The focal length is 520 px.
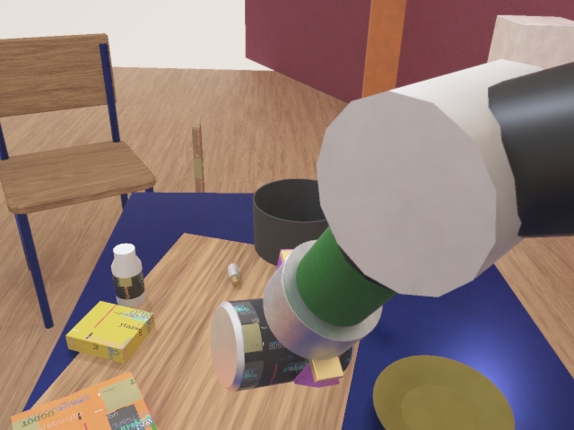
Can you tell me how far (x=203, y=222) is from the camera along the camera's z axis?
1019mm

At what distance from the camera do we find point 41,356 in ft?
5.304

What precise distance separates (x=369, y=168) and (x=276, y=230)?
2.024 ft

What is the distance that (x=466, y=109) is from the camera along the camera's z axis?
0.215 metres

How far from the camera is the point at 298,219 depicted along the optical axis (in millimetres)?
1021

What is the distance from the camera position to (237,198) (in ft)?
3.656

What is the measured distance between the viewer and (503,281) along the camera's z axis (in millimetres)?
870

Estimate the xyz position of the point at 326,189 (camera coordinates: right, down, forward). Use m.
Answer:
(0.020, -0.013, 0.270)

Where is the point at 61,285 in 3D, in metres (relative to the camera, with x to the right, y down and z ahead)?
(-0.837, 0.261, 1.937)

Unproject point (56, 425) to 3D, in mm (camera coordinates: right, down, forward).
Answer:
(-252, 232, 573)

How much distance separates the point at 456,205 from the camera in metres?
0.216

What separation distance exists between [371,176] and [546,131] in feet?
0.253

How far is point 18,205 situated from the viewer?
151.1cm

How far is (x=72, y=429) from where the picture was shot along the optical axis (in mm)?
569

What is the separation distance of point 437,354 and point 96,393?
445mm
